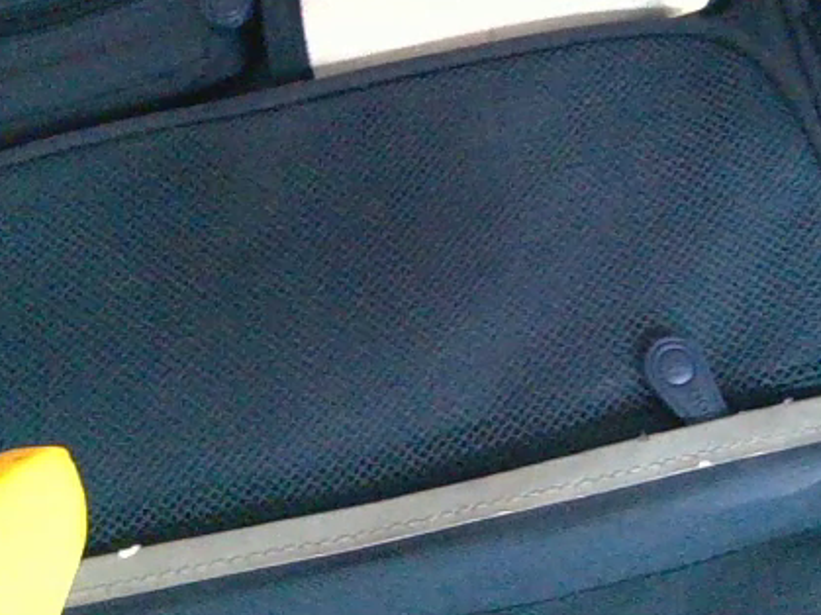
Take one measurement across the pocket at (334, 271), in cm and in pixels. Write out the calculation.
Physical span ≈ 10.1 cm
Edge pixels: (294, 87), (384, 496)
Span in the image = √((384 − 294)² + (496 − 87)²) = 419 px
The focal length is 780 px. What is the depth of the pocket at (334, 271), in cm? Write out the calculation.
Depth = focal length × physical span / span in the image = 780 × 10.1 / 419 = 18.8 cm
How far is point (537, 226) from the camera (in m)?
0.190
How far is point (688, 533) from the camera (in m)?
0.167
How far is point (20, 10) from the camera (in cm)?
21.0
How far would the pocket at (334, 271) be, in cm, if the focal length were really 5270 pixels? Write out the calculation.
Depth = focal length × physical span / span in the image = 5270 × 10.1 / 419 = 127.0 cm
